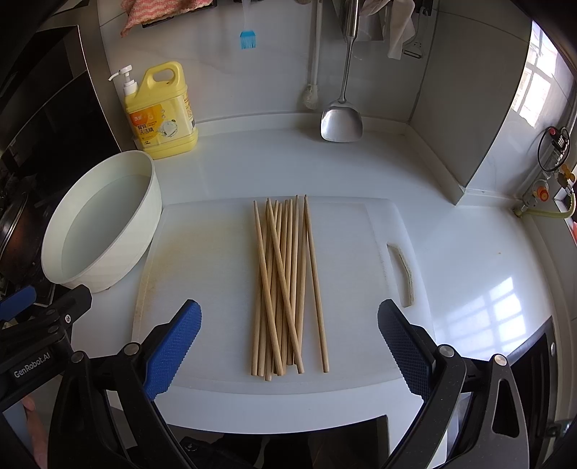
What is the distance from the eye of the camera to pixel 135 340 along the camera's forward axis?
8.51 inches

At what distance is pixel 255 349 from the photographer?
0.216 meters

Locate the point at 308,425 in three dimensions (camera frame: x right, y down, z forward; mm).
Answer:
(20, 191, 180)

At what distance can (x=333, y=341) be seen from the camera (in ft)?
0.746

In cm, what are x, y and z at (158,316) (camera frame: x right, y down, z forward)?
(-16.7, 8.8, 23.5)

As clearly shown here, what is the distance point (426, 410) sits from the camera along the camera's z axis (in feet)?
0.133

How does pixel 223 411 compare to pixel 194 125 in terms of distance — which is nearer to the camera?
pixel 223 411

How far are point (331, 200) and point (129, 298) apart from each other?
340mm

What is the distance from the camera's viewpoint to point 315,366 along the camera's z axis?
213 mm

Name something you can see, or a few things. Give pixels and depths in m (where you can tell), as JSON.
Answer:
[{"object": "blue silicone brush", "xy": [248, 39]}, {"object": "white cutting board", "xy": [202, 274], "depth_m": 0.268}, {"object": "steel spatula", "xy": [342, 119], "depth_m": 0.400}]

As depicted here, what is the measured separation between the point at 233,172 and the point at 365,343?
1.144 feet

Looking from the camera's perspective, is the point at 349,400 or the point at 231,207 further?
the point at 231,207

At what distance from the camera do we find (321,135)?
18.10 inches

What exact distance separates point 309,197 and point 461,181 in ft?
1.082

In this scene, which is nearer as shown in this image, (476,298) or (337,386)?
(337,386)

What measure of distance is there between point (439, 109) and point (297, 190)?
39.8 centimetres

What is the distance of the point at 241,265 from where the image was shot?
27.5cm

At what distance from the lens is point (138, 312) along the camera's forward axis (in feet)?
0.775
